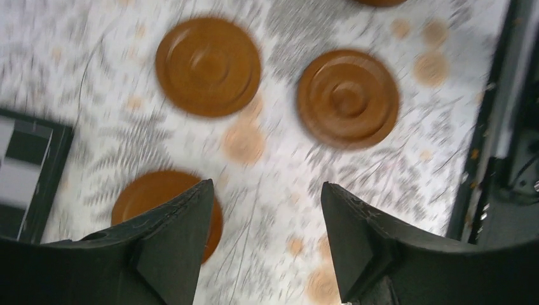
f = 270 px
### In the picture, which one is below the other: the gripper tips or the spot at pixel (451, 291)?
the spot at pixel (451, 291)

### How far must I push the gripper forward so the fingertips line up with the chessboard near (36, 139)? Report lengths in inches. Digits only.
3.8

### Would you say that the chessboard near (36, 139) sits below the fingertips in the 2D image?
no

